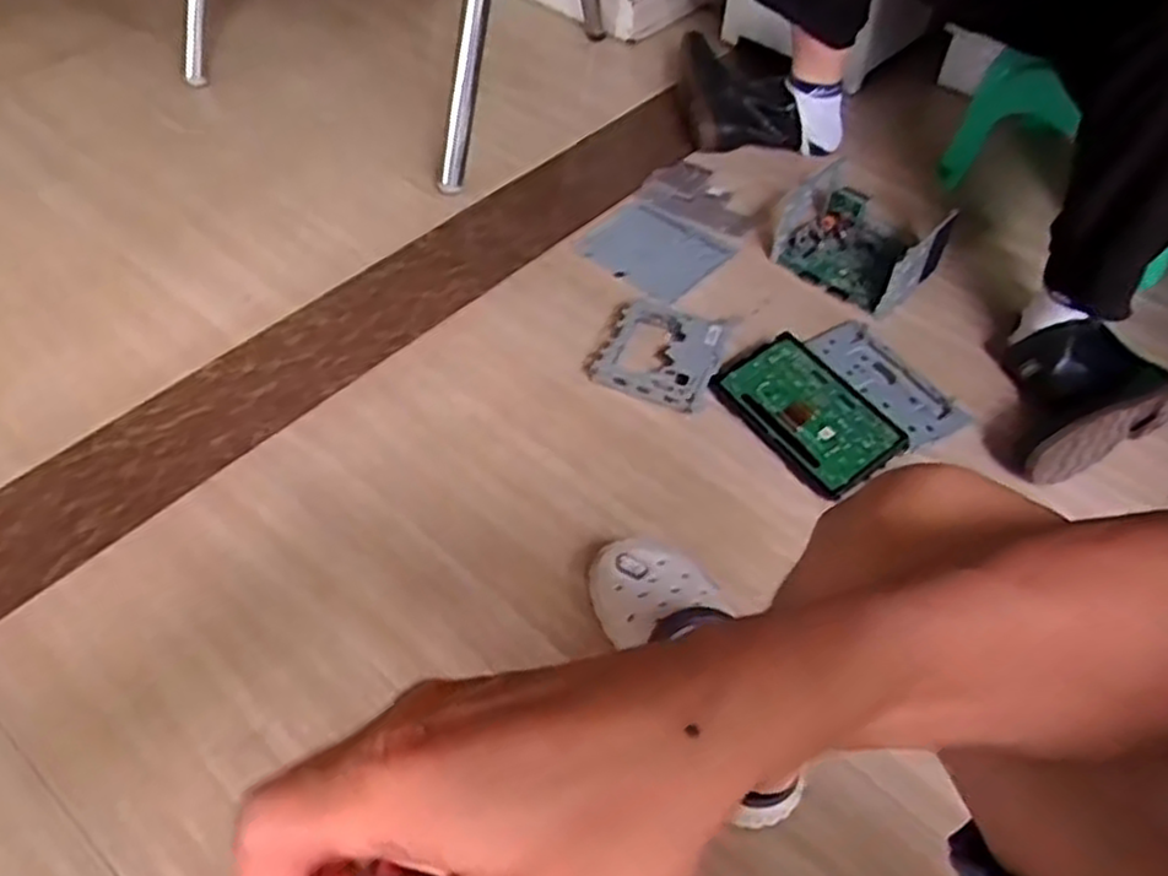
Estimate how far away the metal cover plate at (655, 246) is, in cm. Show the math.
Edges: (576, 246), (735, 252)
Actual span ≈ 22.1 cm
Span in pixels = √((735 − 576)² + (252 − 246)²) = 159 px
Focal length ≈ 900 px
Distance = focal length × actual span / span in pixels = 900 × 22.1 / 159 = 125.1 cm
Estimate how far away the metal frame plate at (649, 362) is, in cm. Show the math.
Edges: (605, 337), (716, 372)
Actual span ≈ 14.5 cm
Span in pixels = √((716 − 605)² + (372 − 337)²) = 116 px
Distance = focal length × actual span / span in pixels = 900 × 14.5 / 116 = 112.5 cm
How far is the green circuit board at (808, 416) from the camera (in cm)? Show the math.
Edges: (746, 353), (871, 475)
Actual span ≈ 20.5 cm
Span in pixels = √((871 − 746)² + (475 − 353)²) = 175 px
Distance = focal length × actual span / span in pixels = 900 × 20.5 / 175 = 105.4 cm
